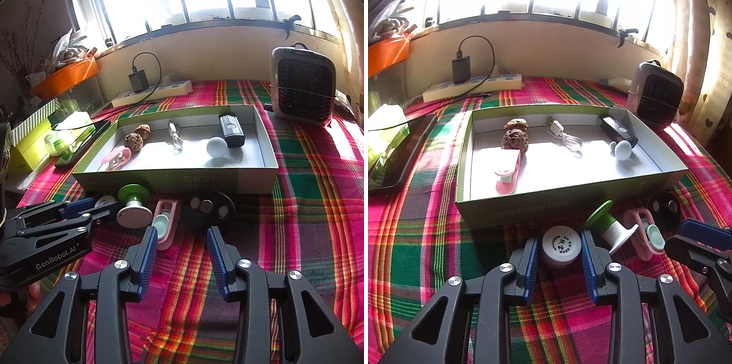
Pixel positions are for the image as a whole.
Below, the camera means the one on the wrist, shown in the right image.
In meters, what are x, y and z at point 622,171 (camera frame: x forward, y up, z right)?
(0.196, 0.014, 0.087)

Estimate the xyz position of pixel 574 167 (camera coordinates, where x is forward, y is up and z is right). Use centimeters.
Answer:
(19.0, 1.6, 2.7)

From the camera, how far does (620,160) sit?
0.204m

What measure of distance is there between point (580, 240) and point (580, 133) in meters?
0.170

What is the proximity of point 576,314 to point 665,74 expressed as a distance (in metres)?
0.383

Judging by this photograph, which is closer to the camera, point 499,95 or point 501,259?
point 501,259

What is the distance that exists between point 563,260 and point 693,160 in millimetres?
336

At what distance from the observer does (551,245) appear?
108 millimetres

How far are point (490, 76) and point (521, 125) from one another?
280mm

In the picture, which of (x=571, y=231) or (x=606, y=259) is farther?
(x=571, y=231)

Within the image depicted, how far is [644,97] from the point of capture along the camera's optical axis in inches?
10.48

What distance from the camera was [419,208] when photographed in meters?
0.133

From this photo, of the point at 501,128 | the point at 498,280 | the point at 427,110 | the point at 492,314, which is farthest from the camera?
the point at 427,110

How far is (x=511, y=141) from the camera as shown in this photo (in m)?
0.173

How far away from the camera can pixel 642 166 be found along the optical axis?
20.9 centimetres

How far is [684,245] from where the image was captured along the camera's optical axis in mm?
87

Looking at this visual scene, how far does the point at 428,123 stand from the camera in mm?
213
